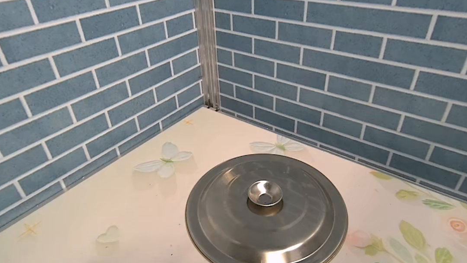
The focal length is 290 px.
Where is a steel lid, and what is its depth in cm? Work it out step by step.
Position in the image: (264, 208)
Endpoints: (193, 187), (340, 245)
Apparent size = sqrt((340 - 193)**2 + (245 - 187)**2) = 158 px
True size ~ 25.4 cm
Depth = focal length * true size / apparent size = 290 * 25.4 / 158 = 46.6 cm
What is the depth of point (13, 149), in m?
0.461
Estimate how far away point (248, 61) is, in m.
0.679
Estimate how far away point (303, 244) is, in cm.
41.9
